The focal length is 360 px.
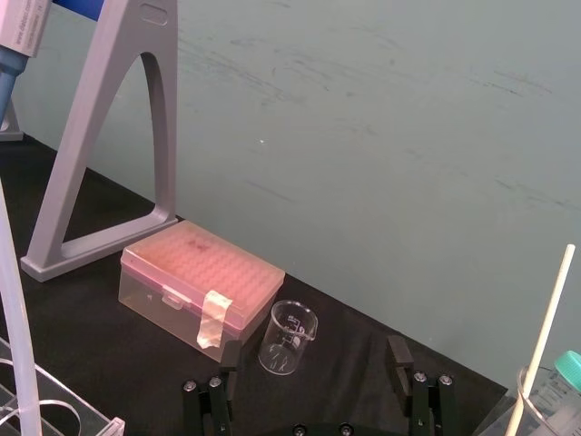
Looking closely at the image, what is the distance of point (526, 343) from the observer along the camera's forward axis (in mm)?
621

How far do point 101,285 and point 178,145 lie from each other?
1.657 ft

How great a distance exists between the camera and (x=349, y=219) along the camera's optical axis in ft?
2.206

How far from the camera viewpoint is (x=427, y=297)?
661mm

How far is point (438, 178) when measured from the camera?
1.952 feet

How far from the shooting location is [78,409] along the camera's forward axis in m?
0.213

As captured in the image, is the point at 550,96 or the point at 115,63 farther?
the point at 550,96

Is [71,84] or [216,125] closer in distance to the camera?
[216,125]

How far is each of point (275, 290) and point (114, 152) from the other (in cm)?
68.7

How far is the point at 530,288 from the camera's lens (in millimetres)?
591

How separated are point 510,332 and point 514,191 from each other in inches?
10.05

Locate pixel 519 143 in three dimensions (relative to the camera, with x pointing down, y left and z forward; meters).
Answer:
(-0.121, -0.343, 0.538)

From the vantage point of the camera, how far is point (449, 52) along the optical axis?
21.11 inches

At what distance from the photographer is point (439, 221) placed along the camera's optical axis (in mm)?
613

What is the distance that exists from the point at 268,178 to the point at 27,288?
0.476 m

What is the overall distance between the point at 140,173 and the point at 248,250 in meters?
0.310

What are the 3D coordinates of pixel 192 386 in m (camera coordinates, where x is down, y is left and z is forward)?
(0.067, 0.042, 0.146)

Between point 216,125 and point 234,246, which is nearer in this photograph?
point 234,246

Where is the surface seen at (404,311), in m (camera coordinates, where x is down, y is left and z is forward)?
(0.168, -0.212, 0.686)

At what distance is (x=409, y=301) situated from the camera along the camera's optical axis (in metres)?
0.676

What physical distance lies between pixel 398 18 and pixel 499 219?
14.05 inches

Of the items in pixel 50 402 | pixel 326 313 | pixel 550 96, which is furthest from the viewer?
pixel 550 96

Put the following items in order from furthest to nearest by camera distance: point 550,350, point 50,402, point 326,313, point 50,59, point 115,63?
point 50,59, point 550,350, point 326,313, point 115,63, point 50,402
